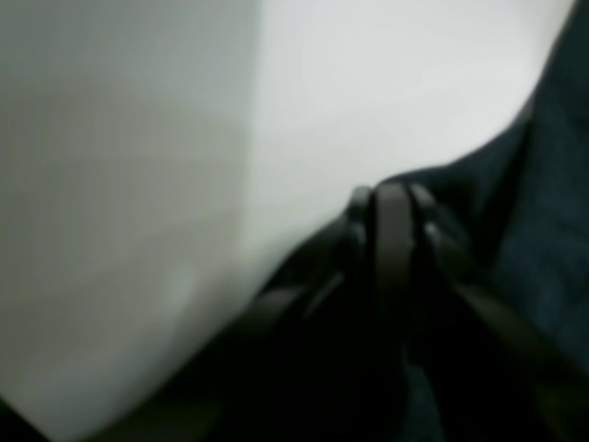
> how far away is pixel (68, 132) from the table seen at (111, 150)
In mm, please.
14 mm
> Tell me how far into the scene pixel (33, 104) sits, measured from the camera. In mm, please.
147 mm
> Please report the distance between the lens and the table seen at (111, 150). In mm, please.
141 mm
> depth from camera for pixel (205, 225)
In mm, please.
133 mm
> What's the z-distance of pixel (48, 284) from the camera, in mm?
133 mm
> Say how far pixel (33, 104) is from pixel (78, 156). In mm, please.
22 mm
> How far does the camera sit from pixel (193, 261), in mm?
131 mm
